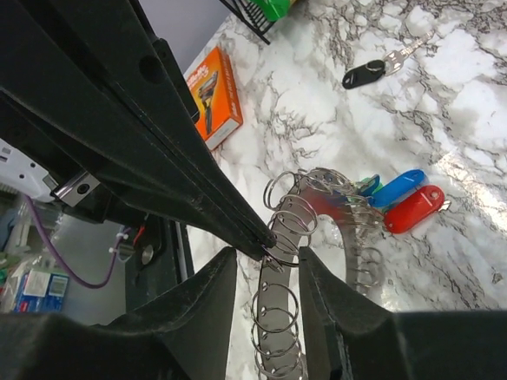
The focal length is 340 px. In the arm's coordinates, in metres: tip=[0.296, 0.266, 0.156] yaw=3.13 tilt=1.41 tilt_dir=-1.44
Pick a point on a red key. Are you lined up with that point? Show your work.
Red key: at (425, 202)
Spot straight below the gripper: (266, 254)
Error right in the image ≈ 0.037 m
Error up in the image ≈ 0.066 m
Image right, in the arm's axes = (cos(yaw), sin(yaw)) = (cos(3.13), sin(3.13)) = (-1.000, 0.012)
Image up, in the arm's axes = (-sin(yaw), cos(yaw)) = (-0.012, -1.000)
Move = error right * image right + error up * image up = 0.037 * (-1.000, 0.012) + 0.066 * (-0.012, -1.000) = (-0.038, -0.066) m
New position = tip + move = (0.296, 0.266) + (-0.038, -0.066) = (0.258, 0.200) m
Distance to move = sqrt((-0.038)^2 + (-0.066)^2) = 0.076 m
Lined up (within 0.02 m)? 0.076 >= 0.02, so no
